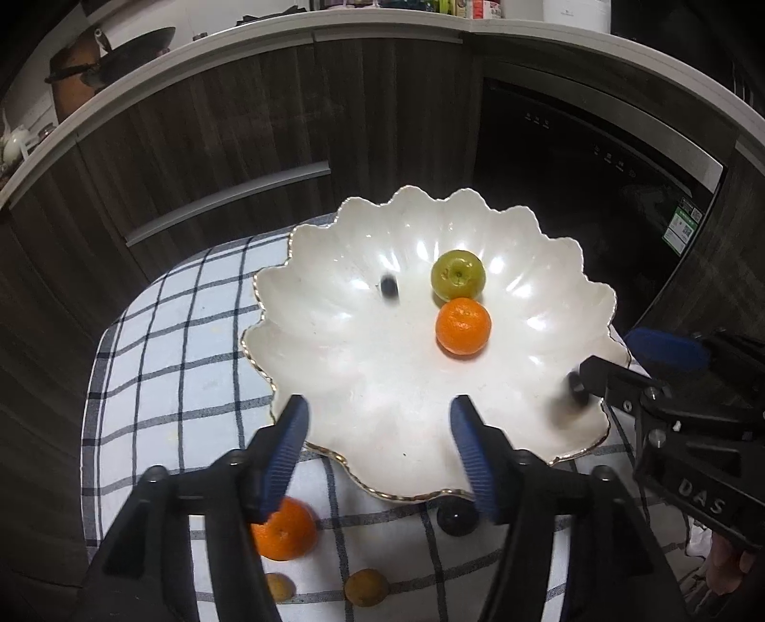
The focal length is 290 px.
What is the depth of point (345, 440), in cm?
16.8
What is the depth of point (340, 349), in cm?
24.1
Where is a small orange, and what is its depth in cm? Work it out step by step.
Pixel: (463, 322)
Edge pixels: (455, 354), (470, 298)
Size in the image = √((470 − 455)² + (354 − 298)²) = 58 px
True size ≈ 4.4 cm
Depth = focal length × true size / size in the image = 290 × 4.4 / 58 = 22.0 cm
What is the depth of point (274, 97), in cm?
45.9
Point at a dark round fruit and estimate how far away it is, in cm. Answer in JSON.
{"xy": [458, 515], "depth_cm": 14.7}
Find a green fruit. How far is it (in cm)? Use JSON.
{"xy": [458, 275], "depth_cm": 23.1}
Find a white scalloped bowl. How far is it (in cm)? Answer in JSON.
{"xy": [376, 379], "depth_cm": 22.4}
